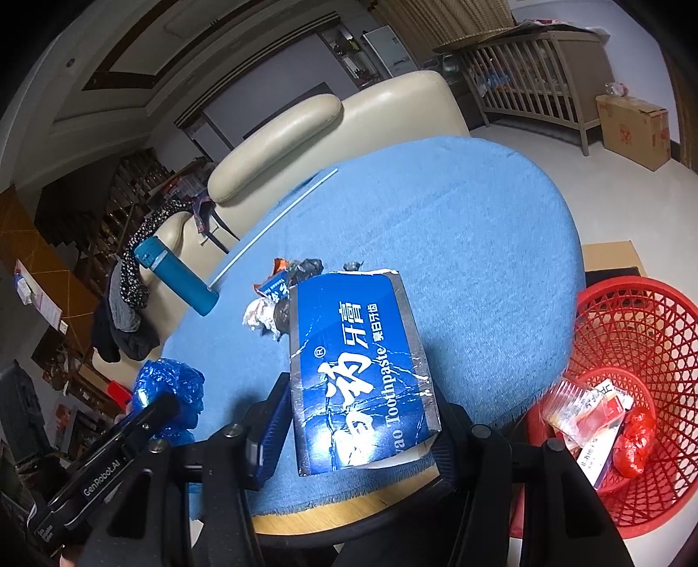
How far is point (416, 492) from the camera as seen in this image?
13.6 cm

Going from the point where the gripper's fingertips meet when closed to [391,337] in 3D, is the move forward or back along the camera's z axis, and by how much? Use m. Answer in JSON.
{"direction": "back", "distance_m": 0.024}

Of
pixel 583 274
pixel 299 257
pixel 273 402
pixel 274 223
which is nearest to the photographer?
pixel 273 402

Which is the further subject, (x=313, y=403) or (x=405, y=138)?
(x=405, y=138)

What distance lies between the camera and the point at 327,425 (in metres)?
0.088

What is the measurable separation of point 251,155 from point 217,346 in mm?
604

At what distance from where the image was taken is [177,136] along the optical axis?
3.264 metres

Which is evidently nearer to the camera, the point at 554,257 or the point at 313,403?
the point at 313,403

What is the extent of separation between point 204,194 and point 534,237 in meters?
0.979

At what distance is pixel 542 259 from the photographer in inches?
7.41

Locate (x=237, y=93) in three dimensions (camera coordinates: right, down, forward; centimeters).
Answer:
(-191.4, -354.6, 309.6)

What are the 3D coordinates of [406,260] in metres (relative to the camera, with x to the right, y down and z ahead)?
(0.058, -0.051, 0.286)

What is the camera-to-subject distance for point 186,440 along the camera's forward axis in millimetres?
164

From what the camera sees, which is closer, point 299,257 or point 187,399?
point 187,399

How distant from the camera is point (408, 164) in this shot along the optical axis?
0.476 meters

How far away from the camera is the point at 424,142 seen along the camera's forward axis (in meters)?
0.529

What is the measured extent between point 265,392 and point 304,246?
278 mm

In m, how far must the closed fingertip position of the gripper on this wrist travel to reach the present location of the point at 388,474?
0.082

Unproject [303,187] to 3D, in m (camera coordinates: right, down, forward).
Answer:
(-0.154, -0.375, 0.771)

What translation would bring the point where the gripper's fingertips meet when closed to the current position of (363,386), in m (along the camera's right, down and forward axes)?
(0.003, -0.008, -0.034)

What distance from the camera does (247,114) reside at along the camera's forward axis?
3.378m

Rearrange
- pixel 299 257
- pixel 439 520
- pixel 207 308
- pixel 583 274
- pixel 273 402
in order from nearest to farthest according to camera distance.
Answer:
pixel 273 402 < pixel 439 520 < pixel 583 274 < pixel 299 257 < pixel 207 308

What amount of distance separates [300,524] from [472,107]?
9.562ft

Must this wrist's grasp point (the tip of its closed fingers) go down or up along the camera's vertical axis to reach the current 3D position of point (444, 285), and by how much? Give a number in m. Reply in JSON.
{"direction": "up", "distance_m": 0.057}

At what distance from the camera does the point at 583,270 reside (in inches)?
6.70

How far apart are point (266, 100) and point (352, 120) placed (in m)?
4.128

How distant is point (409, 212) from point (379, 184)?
0.563 feet
